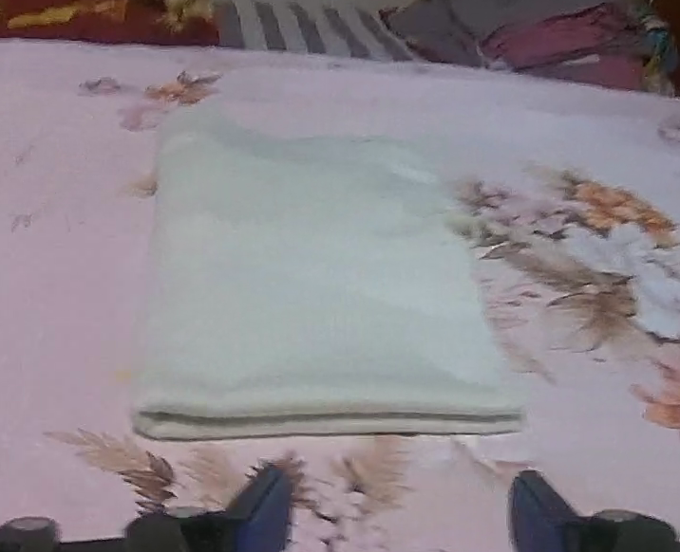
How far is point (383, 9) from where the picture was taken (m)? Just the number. 2.010
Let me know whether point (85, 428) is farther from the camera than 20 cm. Yes
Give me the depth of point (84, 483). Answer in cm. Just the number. 27.1
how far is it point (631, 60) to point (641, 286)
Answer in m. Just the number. 1.311
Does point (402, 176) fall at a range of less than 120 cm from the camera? Yes
